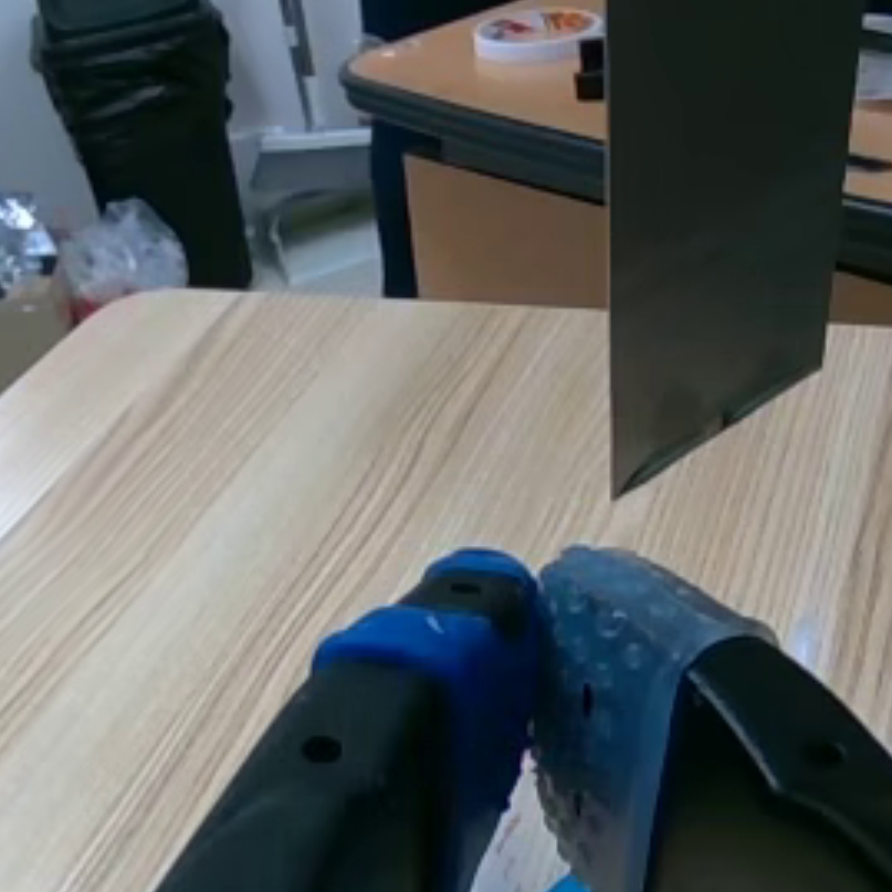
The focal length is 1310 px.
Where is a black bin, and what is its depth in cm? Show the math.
Position in the image: (127, 48)
Opposite edges: (60, 118), (228, 101)
Size in the image = sqrt((228 - 60)^2 + (118 - 101)^2) = 169 px
True size ≈ 28.1 cm
Distance from the camera = focal length * true size / size in the image = 1310 * 28.1 / 169 = 217.8 cm
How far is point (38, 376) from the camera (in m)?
0.631
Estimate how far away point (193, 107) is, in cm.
218.1
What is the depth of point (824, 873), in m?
0.084
